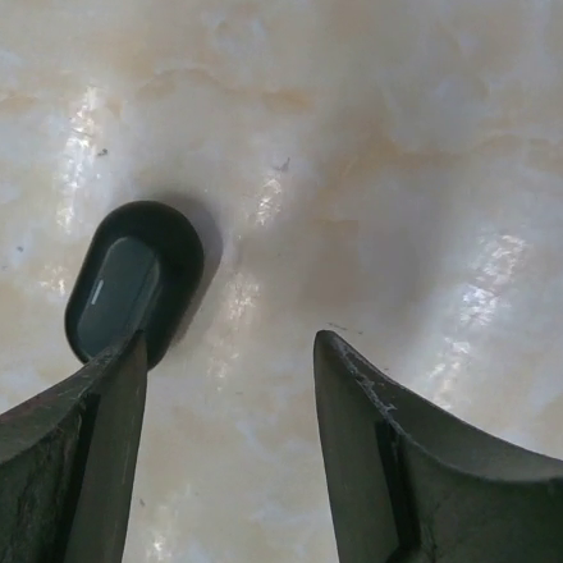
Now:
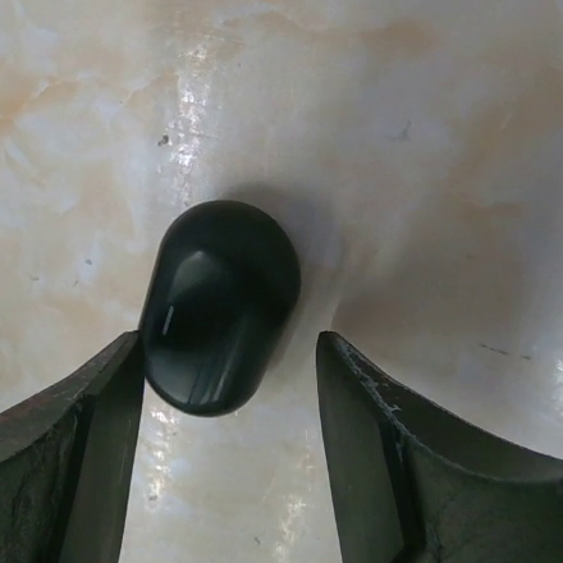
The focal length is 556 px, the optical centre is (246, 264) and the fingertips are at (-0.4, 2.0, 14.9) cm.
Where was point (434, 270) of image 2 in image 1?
[300, 265]
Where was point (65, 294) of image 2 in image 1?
out of view
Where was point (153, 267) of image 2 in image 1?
[85, 253]
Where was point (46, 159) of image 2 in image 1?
out of view
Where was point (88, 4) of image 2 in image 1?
[55, 41]
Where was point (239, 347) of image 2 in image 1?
[153, 325]
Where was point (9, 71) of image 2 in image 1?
out of view
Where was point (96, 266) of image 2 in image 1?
[26, 253]
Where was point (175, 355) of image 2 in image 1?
[99, 331]
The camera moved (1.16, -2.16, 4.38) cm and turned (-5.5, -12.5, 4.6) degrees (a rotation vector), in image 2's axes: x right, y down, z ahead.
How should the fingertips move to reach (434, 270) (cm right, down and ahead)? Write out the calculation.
In image 1: (300, 265)
Lens distortion: small
Without the rotation = (300, 265) rotated by (5.5, 12.5, -4.6) degrees = (425, 200)
Disparity in y = 200 - 270 = -70 px
Pixels from centre = 200 - 264 = -64 px
Depth = (focal length × move down - pixels from centre × move ahead) / disparity = (556 × (-2.16) - (-64) × 4.38) / (-70) = (-1200.96 - (-280.32)) / (-70) = -920.64 / (-70) = 13.2 cm
Right of the camera = (x - centre x) × depth / focal length = (434 - 246) × 13.2 / 556 = 4.5 cm
Down from the camera = (y - centre y) × depth / focal length = (270 - 264) × 13.2 / 556 = 0.1 cm
Offset = (right, down, depth) - fingertips = (4.5, 0.1, 13.2) - (-0.4, 2.0, 14.9) = (4.9, -1.9, -1.7) cm
If I closed now, would that point be between the fingertips? no
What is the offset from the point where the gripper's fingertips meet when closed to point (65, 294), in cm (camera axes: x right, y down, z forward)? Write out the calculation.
In image 1: out of view, so can't triangulate
Depth by eye ≈ 19.8 cm
Right of the camera = (x - centre x) × depth / focal length = (65 - 246) × 19.8 / 556 = -6.4 cm
Down from the camera = (y - centre y) × depth / focal length = (294 - 264) × 19.8 / 556 = 1.1 cm
Offset = (right, down, depth) - fingertips = (-6.4, 1.1, 19.8) - (-0.4, 2.0, 14.9) = (-6.0, -0.9, 4.9) cm
If I closed now, would that point be between the fingertips? no
